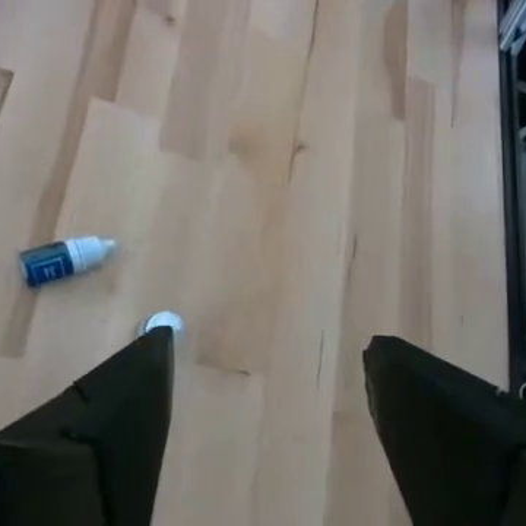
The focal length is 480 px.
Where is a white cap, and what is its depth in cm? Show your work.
Location: (89, 249)
Edges: (70, 257), (115, 243)
Apparent span = √((115 − 70)² + (257 − 243)²) = 47 px
Actual span ≈ 2.4 cm
Distance from the camera = focal length × actual span ÷ apparent span = 480 × 2.4 ÷ 47 = 24.5 cm
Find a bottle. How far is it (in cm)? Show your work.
Location: (54, 262)
Edges: (22, 271), (114, 242)
Apparent span = √((114 − 22)² + (271 − 242)²) = 96 px
Actual span ≈ 4.8 cm
Distance from the camera = focal length × actual span ÷ apparent span = 480 × 4.8 ÷ 96 = 24.0 cm
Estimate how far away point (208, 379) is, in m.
0.264
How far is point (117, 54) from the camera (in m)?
0.292
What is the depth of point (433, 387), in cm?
7.8
